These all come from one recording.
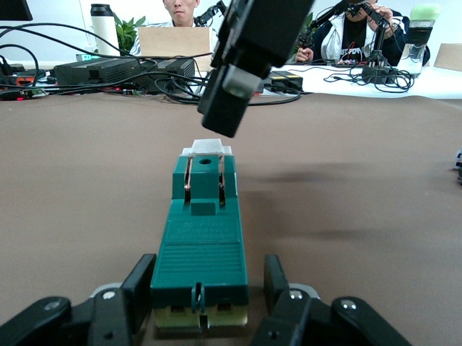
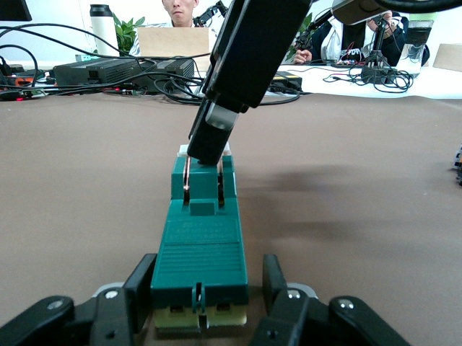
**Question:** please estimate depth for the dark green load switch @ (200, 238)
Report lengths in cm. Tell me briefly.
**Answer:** Maybe 14.8 cm.

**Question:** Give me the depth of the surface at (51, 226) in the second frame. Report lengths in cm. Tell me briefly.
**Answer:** Approximately 20.6 cm.

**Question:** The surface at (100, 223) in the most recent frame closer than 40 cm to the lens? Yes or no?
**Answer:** Yes.

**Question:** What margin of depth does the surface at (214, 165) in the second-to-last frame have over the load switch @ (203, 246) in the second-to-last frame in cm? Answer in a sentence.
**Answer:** The surface at (214, 165) in the second-to-last frame is farther by 4.2 cm.

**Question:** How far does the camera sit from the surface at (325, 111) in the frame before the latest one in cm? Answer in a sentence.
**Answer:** The camera is 49.9 cm from the surface at (325, 111) in the frame before the latest one.

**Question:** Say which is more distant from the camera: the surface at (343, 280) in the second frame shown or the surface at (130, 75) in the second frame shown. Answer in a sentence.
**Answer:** The surface at (130, 75) in the second frame shown is further away.

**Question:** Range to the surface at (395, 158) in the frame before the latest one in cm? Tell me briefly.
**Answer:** Estimated at 31.8 cm.

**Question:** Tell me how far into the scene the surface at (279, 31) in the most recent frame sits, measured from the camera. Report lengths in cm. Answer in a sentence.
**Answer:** Its depth is about 13.5 cm.

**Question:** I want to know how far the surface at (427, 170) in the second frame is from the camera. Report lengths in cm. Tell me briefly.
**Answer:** 29.0 cm or so.

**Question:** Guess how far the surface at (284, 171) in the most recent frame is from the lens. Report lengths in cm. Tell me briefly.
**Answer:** Estimated at 28.6 cm.

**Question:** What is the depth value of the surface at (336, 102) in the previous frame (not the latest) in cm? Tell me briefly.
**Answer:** Around 55.6 cm.

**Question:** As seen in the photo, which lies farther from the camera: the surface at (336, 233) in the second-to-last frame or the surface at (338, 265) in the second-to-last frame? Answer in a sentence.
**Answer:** It's the surface at (336, 233) in the second-to-last frame.

